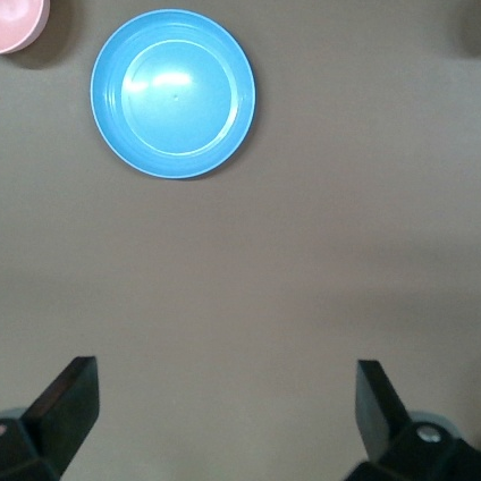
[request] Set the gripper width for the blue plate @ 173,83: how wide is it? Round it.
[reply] 20cm.
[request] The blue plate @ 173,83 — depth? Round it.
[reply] 54cm.
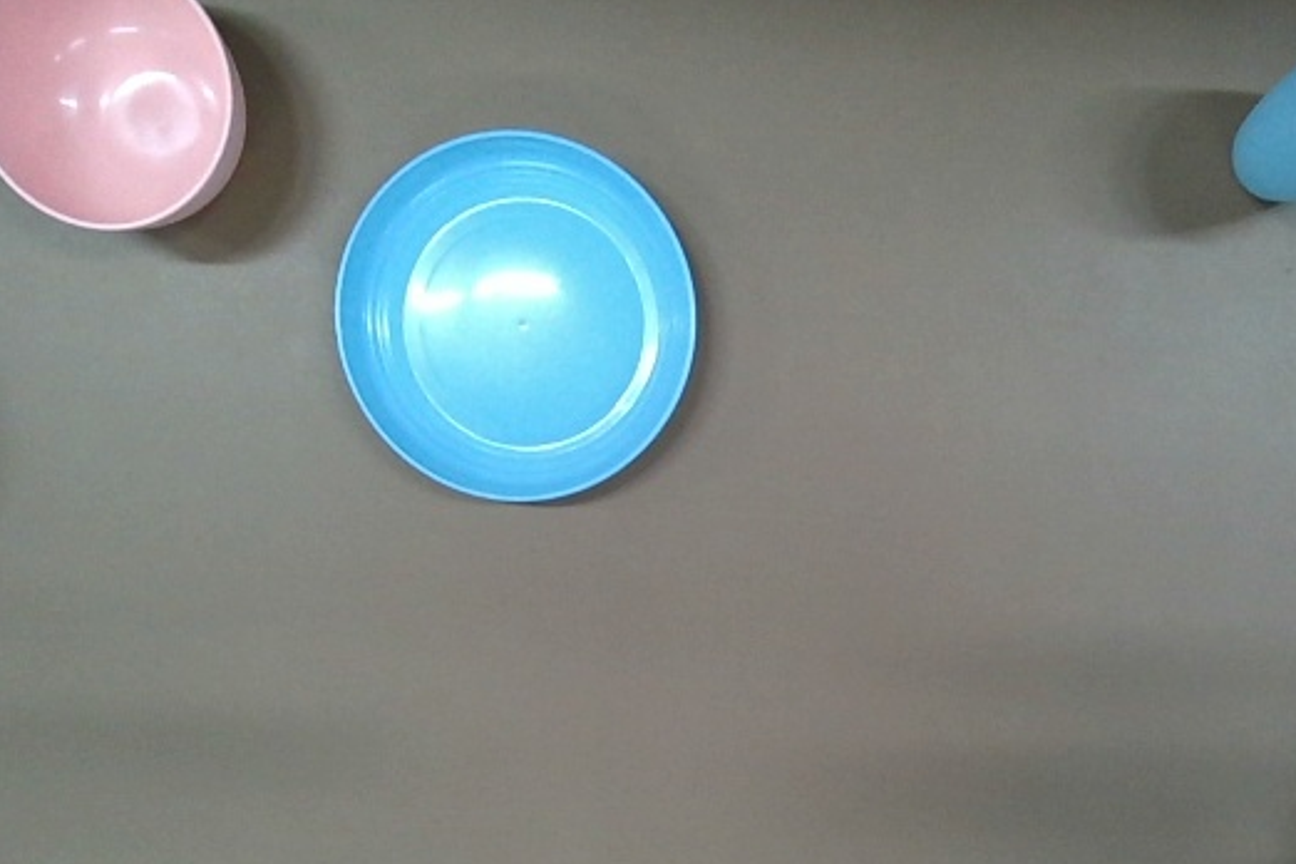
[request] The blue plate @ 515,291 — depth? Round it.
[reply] 54cm.
